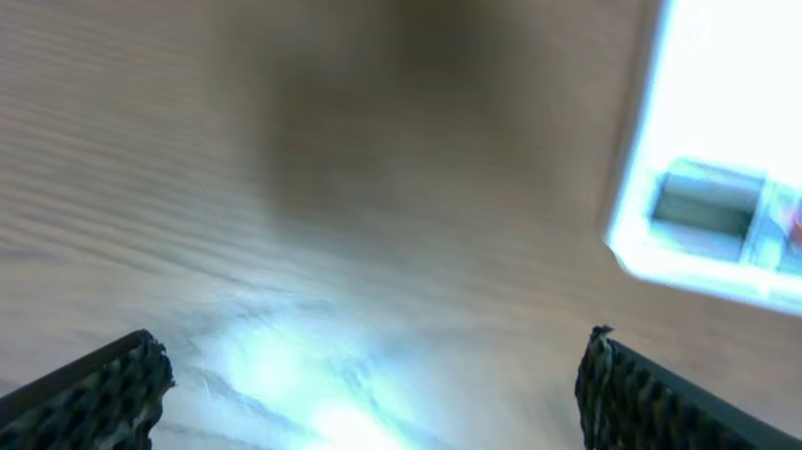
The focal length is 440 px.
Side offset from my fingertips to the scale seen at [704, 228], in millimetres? 164 millimeters to the right.
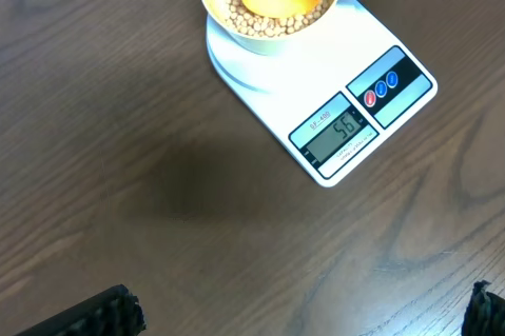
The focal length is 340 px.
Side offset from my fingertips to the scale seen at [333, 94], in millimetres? 28 millimeters to the right.
